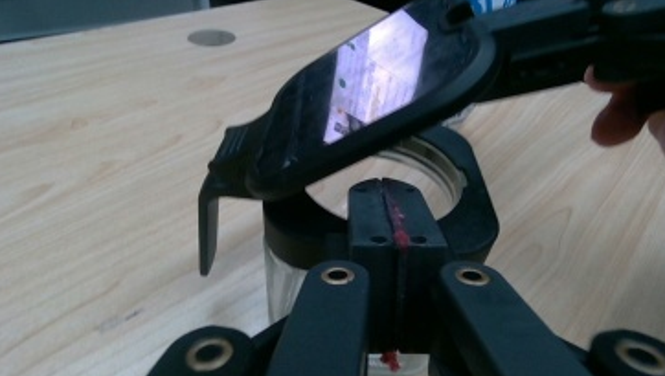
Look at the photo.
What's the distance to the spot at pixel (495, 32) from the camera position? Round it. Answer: about 0.11 metres
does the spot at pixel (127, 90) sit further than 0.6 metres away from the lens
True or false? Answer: false
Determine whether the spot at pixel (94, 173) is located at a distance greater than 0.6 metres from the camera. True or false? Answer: false
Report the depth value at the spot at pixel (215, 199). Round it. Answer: about 0.14 metres
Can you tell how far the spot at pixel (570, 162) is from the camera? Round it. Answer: about 0.30 metres
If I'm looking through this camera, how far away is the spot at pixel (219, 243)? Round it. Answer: about 0.21 metres
